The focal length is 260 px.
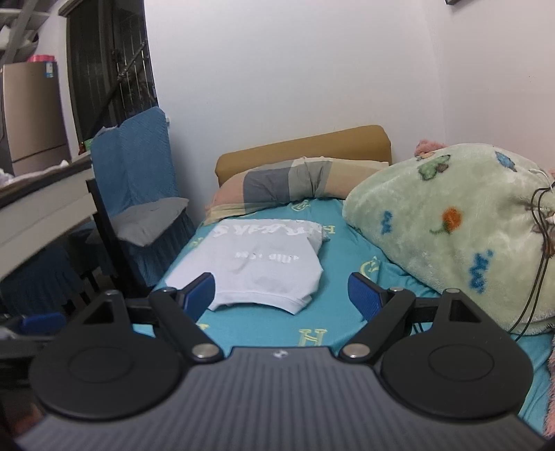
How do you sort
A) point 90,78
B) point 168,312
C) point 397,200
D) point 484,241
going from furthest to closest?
point 90,78 > point 397,200 > point 484,241 > point 168,312

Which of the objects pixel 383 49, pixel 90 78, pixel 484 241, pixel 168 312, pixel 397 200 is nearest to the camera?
pixel 168 312

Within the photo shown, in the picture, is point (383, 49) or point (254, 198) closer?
point (254, 198)

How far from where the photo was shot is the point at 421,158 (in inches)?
22.09

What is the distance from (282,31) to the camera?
105.5 cm

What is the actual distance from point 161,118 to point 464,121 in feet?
4.743

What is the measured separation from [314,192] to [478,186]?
0.590 m

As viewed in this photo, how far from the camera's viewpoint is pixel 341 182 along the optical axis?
0.860 metres

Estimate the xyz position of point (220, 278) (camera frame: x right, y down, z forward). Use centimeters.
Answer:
(-11.9, 11.9, 48.5)

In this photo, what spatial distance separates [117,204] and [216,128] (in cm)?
78.4

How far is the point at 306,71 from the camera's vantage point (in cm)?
112.5

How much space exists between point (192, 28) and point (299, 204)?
1.142 m

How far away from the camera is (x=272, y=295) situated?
1.416 feet

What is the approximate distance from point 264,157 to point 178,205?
18.18 inches

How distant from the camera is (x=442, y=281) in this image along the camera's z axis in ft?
1.186

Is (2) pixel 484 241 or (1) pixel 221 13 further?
(1) pixel 221 13

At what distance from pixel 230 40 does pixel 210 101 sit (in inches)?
14.11

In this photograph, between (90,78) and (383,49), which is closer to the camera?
(383,49)

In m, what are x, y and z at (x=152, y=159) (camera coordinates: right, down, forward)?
(-0.661, -0.296, 1.180)

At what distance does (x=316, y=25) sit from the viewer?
3.349 feet

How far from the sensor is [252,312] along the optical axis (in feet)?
1.397

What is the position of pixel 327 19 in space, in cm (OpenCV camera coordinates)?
(23.2, -99.0, 100.0)

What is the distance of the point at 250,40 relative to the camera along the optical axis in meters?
1.088
